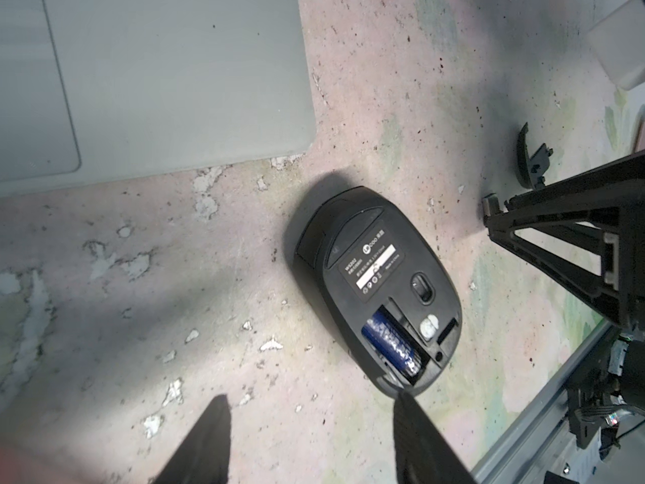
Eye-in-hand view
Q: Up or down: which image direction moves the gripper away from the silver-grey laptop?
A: down
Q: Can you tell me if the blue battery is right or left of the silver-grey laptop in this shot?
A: right
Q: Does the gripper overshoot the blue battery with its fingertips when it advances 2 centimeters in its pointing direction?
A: No.
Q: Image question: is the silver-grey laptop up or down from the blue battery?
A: up
